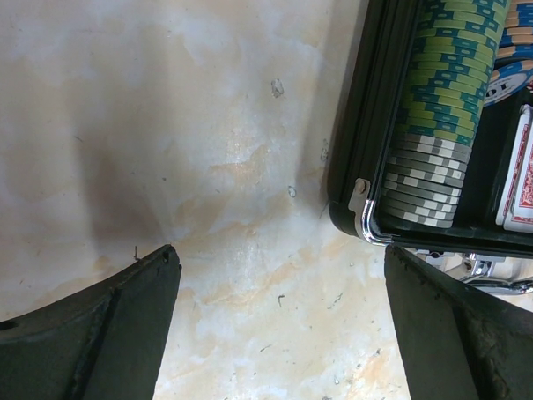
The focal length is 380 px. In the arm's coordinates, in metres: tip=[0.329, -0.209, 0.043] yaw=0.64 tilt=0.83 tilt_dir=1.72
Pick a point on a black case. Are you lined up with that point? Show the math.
Black case: at (476, 236)
Where the gripper would land if lowered straight down: (251, 239)
Gap right in the image ≈ 0.108 m
Gap up in the image ≈ -0.003 m
Image right, in the arm's axes = (cos(yaw), sin(yaw)) = (cos(0.64), sin(0.64)) = (0.802, 0.597)
Image up, in the arm's axes = (-sin(yaw), cos(yaw)) = (-0.597, 0.802)
Move = gap right · image right + gap up · image up = 0.108 · (0.802, 0.597) + (-0.003) · (-0.597, 0.802) = (0.088, 0.062) m
Target = tip + move = (0.329, -0.209) + (0.088, 0.062) = (0.417, -0.147) m
Length of the move = √(0.088² + 0.062²) = 0.108 m
Lined up (within 0.02 m)? 0.108 ≥ 0.02, so no
